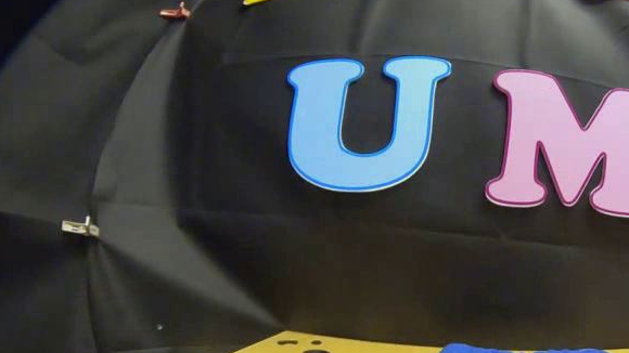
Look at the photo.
Camera-to-pixel x=175, y=286 range?
A. 49 centimetres
B. 31 centimetres
C. 76 centimetres
D. 20 centimetres
Answer:
C. 76 centimetres
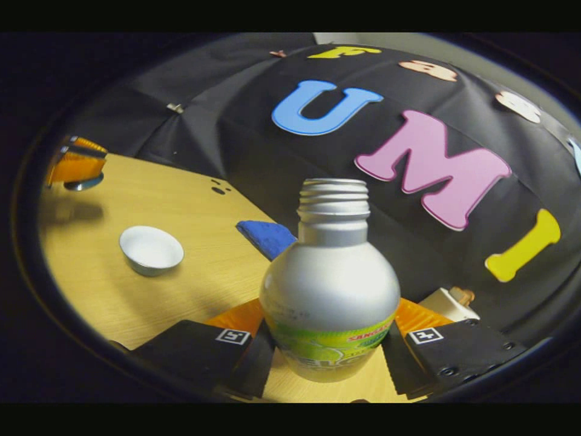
Camera-to-pixel x=413, y=346 range?
A. 9 centimetres
B. 5 centimetres
C. 16 centimetres
Answer:
B. 5 centimetres
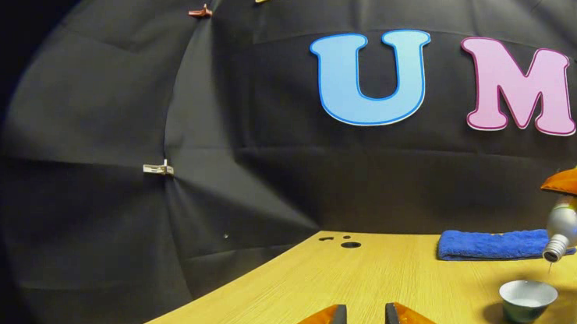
Camera-to-wooden table at pixel x=414, y=279 range?
A. 36 centimetres
B. 24 centimetres
Answer:
A. 36 centimetres
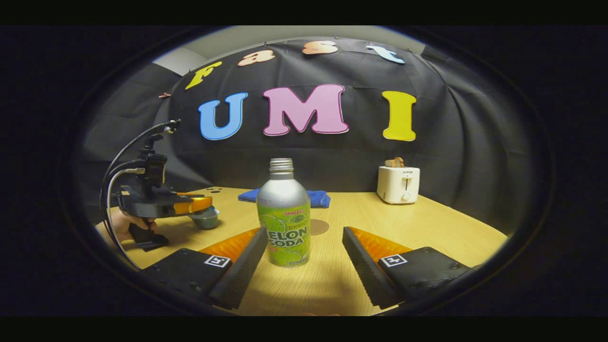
Camera-to-pale wooden table at pixel x=427, y=223 range?
A. 44 centimetres
B. 18 centimetres
C. 68 centimetres
D. 28 centimetres
Answer:
D. 28 centimetres
